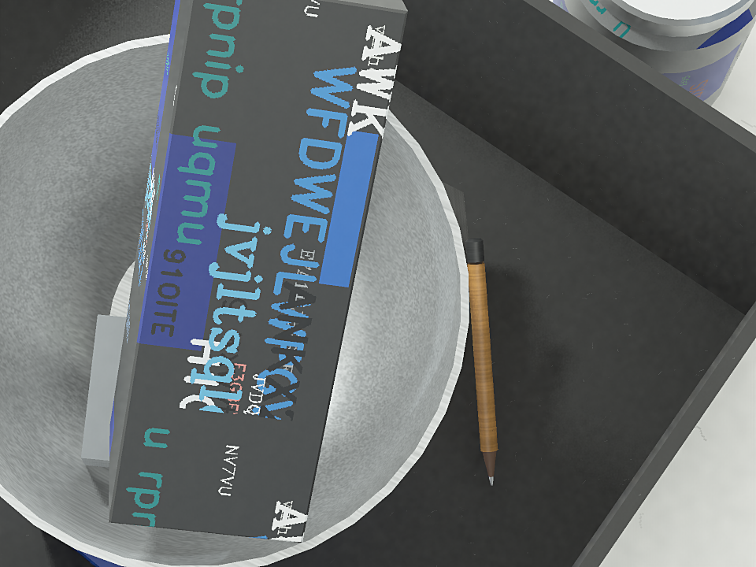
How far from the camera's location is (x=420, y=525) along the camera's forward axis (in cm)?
84.1

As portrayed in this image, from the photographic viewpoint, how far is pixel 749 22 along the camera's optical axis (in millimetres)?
789

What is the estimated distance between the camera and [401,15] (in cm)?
60.2

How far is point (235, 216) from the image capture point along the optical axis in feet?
2.037

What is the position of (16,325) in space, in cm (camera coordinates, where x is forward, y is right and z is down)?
(75.3, -13.9, 1.6)

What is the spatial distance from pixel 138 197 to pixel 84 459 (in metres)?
0.112

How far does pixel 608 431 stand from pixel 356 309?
5.74 inches

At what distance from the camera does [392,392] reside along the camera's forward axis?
2.450ft

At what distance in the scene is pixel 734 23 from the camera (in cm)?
78.6

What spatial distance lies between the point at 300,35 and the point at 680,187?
23.7cm

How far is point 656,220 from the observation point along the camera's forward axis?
83.4cm

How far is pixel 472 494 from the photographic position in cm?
84.4

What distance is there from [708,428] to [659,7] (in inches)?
7.70

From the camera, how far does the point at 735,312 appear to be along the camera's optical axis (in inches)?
34.07

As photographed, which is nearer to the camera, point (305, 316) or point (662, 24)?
point (305, 316)

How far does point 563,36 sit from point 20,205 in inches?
8.52

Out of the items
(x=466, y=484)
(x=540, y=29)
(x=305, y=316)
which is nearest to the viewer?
(x=305, y=316)

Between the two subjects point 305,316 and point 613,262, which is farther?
point 613,262

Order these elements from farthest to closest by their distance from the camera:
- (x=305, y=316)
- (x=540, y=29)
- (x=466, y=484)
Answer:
(x=466, y=484) → (x=540, y=29) → (x=305, y=316)

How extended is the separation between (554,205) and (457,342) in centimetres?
19.4

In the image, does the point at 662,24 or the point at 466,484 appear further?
the point at 466,484

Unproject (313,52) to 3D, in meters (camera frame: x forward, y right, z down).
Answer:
(0.603, -0.020, -0.072)

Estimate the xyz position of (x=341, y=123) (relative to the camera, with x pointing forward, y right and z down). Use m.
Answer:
(0.613, -0.012, -0.050)
